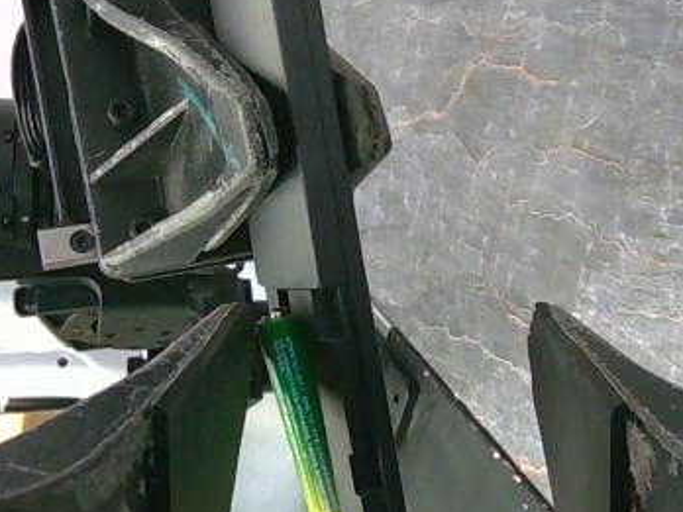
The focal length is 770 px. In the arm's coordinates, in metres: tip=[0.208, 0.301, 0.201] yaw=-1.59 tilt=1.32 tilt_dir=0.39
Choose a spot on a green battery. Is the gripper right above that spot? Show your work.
Green battery: pixel (287, 356)
Where the gripper would land: (387, 318)
Gap right in the image ≈ -0.010 m
Gap up in the image ≈ -0.007 m
Image right, in the arm's axes = (cos(yaw), sin(yaw)) = (cos(-1.59), sin(-1.59)) = (-0.019, -1.000)
Image up, in the arm's axes = (-sin(yaw), cos(yaw)) = (1.000, -0.019)
Move = gap right × image right + gap up × image up = -0.010 × (-0.019, -1.000) + (-0.007) × (1.000, -0.019) = (-0.007, 0.010) m
Target = tip + move = (0.208, 0.301) + (-0.007, 0.010) = (0.201, 0.311) m
Distance to move = √((-0.007)² + 0.010²) = 0.012 m
Lined up (within 0.02 m)? 0.012 < 0.02, so yes
